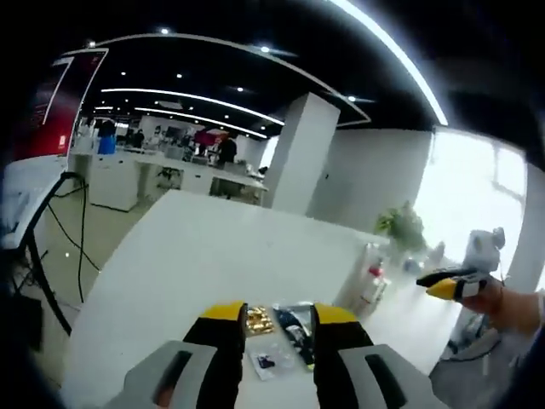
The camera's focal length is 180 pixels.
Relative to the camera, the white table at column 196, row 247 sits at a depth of 451 mm.
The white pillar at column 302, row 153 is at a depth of 2698 mm.
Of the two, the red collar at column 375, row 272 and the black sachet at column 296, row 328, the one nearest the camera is the black sachet.
